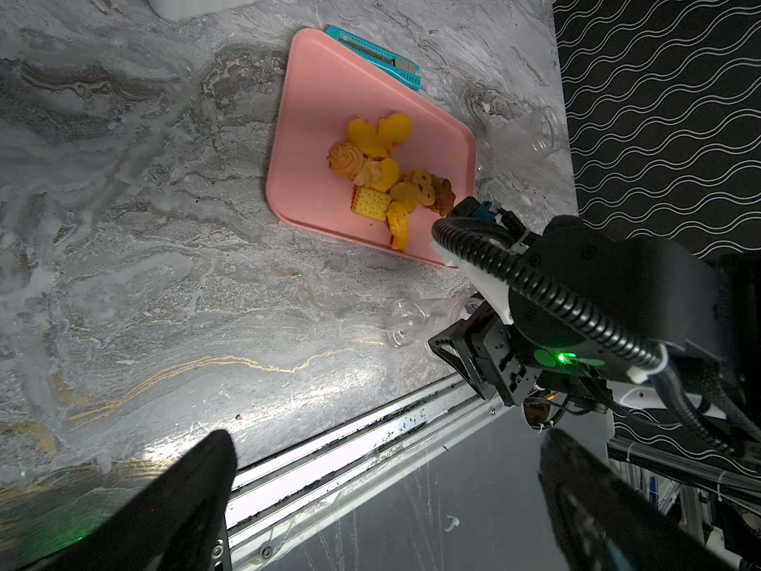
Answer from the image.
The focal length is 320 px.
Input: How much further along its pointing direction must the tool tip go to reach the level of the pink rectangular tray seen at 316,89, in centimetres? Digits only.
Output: 35.7
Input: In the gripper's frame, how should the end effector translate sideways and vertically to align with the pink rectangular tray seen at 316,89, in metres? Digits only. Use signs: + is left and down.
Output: 0.085, -0.096
